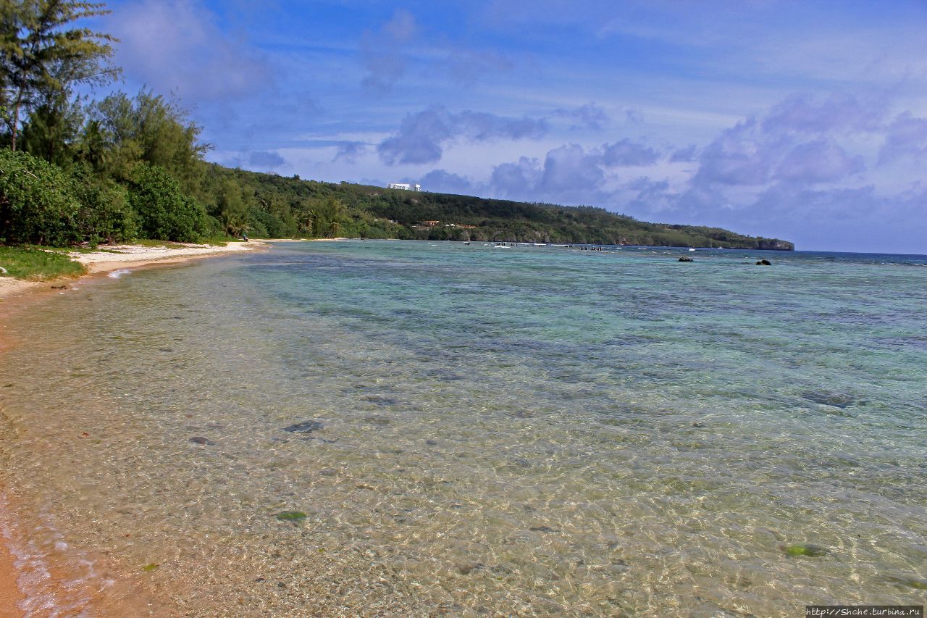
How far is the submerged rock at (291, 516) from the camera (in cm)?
459.0
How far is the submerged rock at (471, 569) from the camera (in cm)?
398.8
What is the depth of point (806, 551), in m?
4.320
